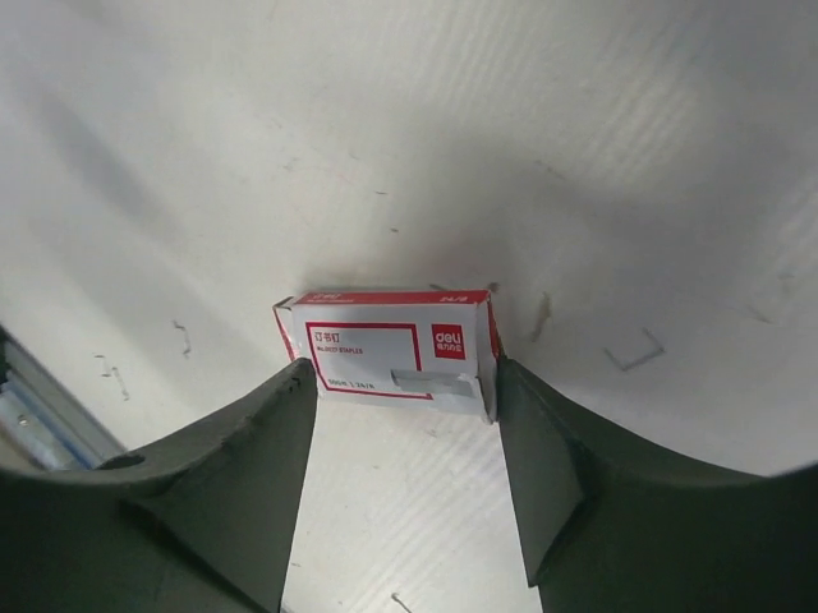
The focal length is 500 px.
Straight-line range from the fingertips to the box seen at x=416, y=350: 0.8 centimeters.
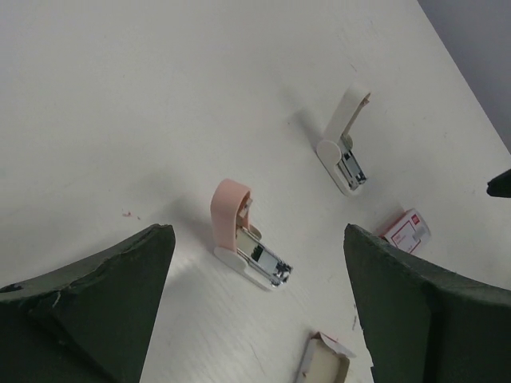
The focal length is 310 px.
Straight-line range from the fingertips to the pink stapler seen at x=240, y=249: 6.8 centimeters.
